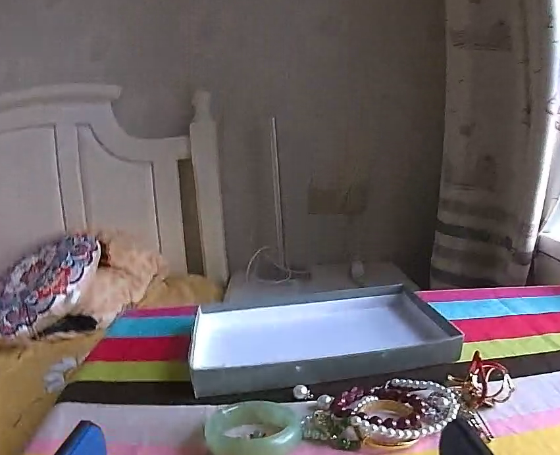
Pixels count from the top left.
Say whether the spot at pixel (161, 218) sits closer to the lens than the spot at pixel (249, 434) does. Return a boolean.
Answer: False
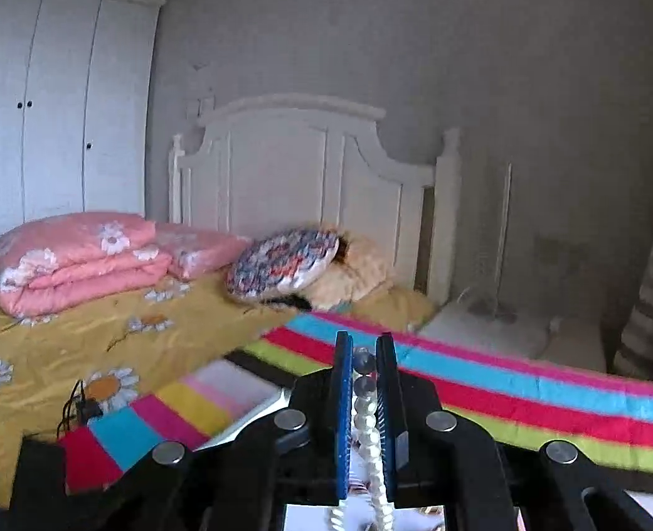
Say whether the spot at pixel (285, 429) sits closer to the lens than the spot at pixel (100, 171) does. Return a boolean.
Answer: True
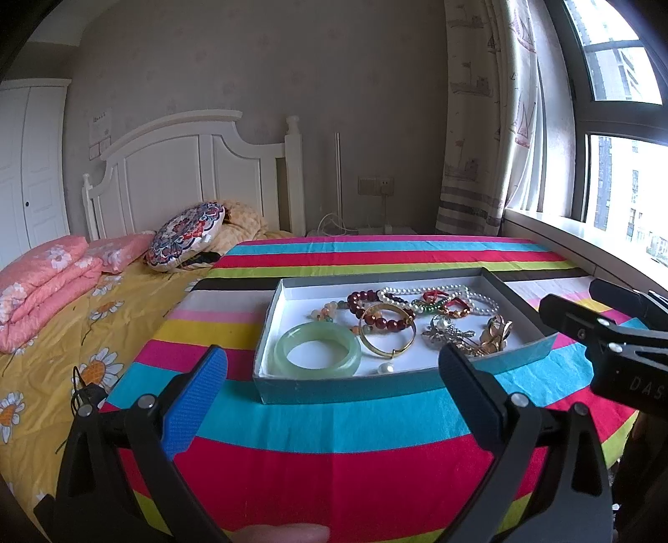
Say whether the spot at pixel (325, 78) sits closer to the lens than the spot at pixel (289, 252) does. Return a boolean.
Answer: False
